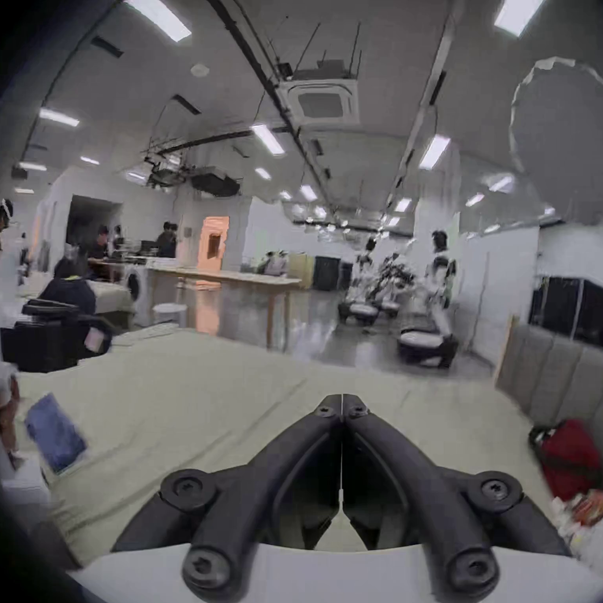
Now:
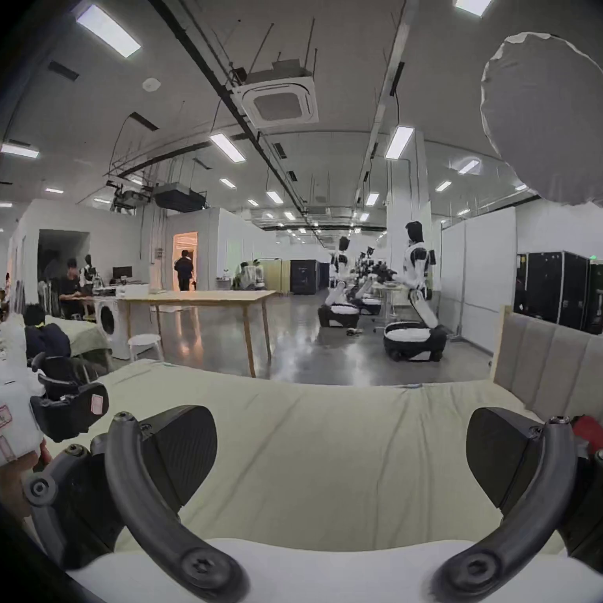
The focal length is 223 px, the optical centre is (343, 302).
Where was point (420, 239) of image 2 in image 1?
[444, 247]
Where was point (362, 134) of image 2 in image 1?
[399, 140]
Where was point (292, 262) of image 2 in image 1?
[317, 258]
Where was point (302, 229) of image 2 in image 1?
[330, 227]
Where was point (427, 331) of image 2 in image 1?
[440, 338]
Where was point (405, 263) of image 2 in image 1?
[427, 270]
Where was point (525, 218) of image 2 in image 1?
[549, 242]
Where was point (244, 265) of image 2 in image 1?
[270, 254]
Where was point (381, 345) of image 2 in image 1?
[394, 347]
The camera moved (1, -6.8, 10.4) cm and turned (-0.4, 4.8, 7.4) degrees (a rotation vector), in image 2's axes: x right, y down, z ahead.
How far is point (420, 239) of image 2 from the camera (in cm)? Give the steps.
Match in image 1: (444, 247)
Lens distortion: too large to triangulate
Estimated depth ≈ 235.2 cm
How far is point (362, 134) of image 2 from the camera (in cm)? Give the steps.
Match in image 1: (399, 140)
Lens distortion: too large to triangulate
Estimated depth ≈ 540.3 cm
